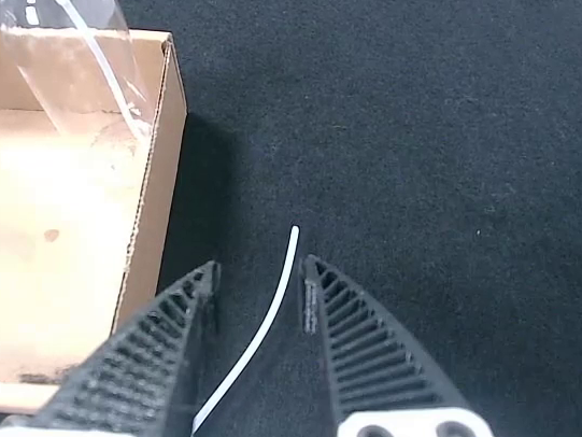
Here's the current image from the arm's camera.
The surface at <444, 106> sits 25.1 centimeters from the camera.
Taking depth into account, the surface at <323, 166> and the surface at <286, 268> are 5.5 centimeters apart.
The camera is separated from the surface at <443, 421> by 8.9 centimeters.
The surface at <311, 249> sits 21.6 centimeters from the camera.
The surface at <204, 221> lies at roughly 22.2 centimeters from the camera.
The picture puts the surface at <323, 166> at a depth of 23.5 centimeters.
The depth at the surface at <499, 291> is 20.9 centimeters.
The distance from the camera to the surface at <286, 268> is 21.2 centimeters.
